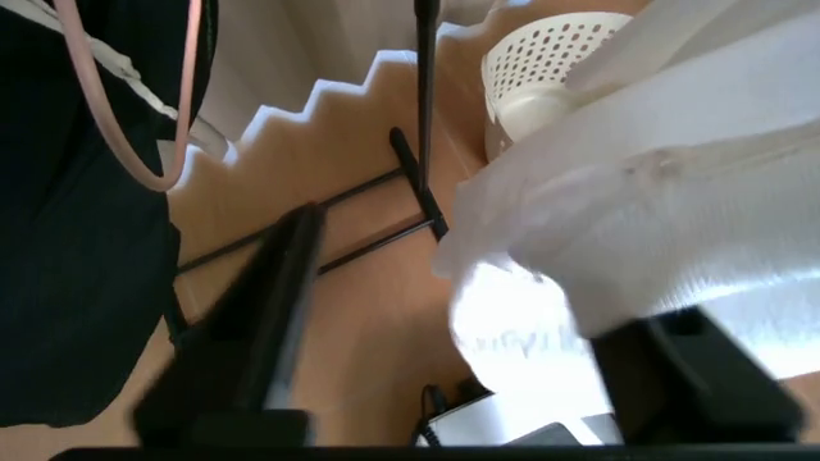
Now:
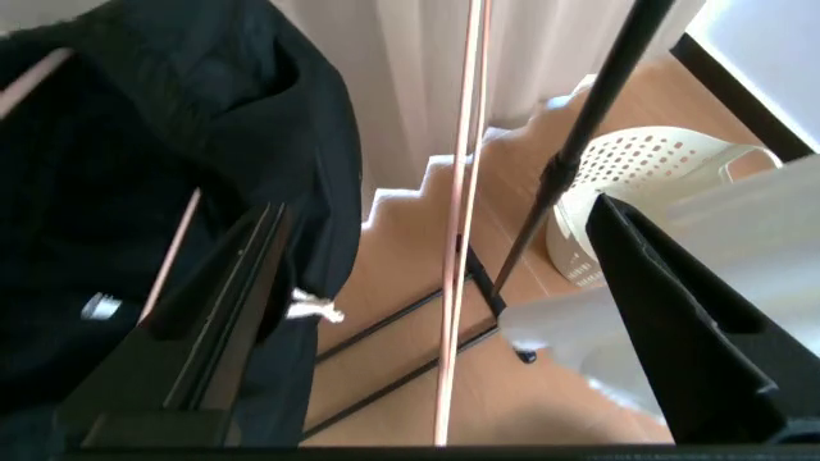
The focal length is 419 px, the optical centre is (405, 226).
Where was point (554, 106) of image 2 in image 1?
[514, 5]
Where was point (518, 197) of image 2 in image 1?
[463, 97]
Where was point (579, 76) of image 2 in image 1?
out of view
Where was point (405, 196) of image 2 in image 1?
[348, 91]
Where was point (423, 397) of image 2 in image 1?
[339, 290]
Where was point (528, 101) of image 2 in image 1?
out of view
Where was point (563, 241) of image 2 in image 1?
[494, 134]
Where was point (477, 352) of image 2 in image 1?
[401, 245]
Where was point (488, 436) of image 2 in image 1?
[403, 327]
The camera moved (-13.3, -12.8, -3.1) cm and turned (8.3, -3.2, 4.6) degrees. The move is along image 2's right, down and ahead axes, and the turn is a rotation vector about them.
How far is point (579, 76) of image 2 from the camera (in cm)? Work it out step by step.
Match in image 1: out of view, so can't triangulate
Depth by eye ≈ 127.8 cm
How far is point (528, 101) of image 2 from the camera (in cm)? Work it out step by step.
Match in image 1: out of view, so can't triangulate
Depth by eye ≈ 122.0 cm
